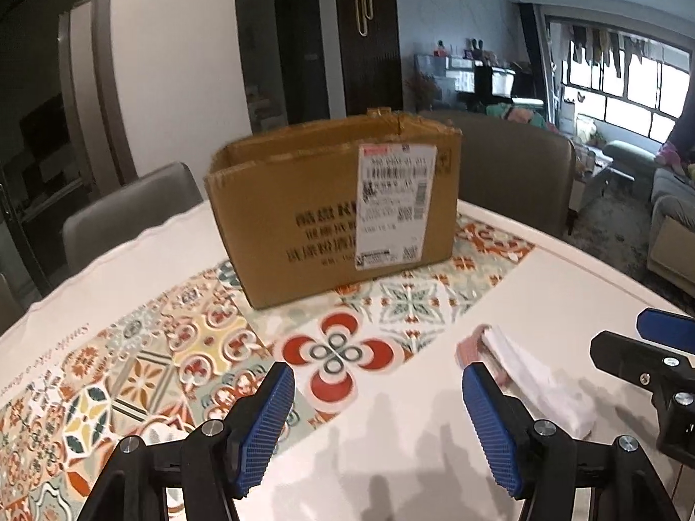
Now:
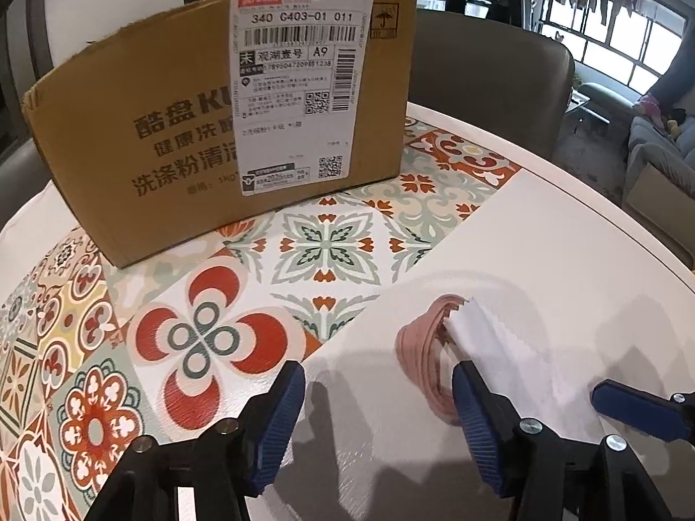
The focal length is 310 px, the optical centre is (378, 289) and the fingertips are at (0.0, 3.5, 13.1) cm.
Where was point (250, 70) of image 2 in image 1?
[368, 193]
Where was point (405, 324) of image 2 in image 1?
[460, 342]
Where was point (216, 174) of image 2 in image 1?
[341, 254]
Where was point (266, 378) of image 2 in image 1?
[381, 373]
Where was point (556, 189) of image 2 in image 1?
[563, 260]
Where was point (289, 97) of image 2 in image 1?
[389, 210]
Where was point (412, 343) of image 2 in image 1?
[465, 350]
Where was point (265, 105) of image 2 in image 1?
[375, 214]
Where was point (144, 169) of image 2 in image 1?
[296, 246]
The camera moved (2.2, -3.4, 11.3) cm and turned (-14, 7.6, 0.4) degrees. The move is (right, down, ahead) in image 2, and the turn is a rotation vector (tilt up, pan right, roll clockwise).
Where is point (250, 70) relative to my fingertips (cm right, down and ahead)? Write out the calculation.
Same point in image 1: (368, 193)
Lens distortion: too large to triangulate
Estimated depth ≈ 11.6 cm
Right of the camera ≈ -6.4 cm
Down from the camera ≈ -10.9 cm
Offset = (right, down, depth) - fingertips = (-6.4, -10.9, 11.6) - (0.0, 3.5, 13.1) = (-6.4, -14.4, -1.5) cm
Between the fingers? no
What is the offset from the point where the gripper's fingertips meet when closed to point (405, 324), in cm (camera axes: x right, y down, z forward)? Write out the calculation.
Same point in image 1: (460, 342)
Lens distortion: small
With the camera's turn undone = (460, 342) rotated by (14, -7.6, -0.4) degrees = (417, 265)
Shift in y = 265 - 324 = -59 px
Pixels from centre = 265 - 289 = -24 px
Depth = (focal length × move down - pixels from centre × move ahead) / shift = (310 × (-3.4) - (-24) × 11.3) / (-59) = (-1054 - (-271.2)) / (-59) = -782.8 / (-59) = 13.3 cm
Right of the camera = (x - centre x) × depth / focal length = (405 - 378) × 13.3 / 310 = 1.2 cm
Down from the camera = (y - centre y) × depth / focal length = (324 - 289) × 13.3 / 310 = 1.5 cm
Offset = (right, down, depth) - fingertips = (1.2, 1.5, 13.3) - (0.0, 3.5, 13.1) = (1.2, -2.0, 0.2) cm
Between the fingers? no
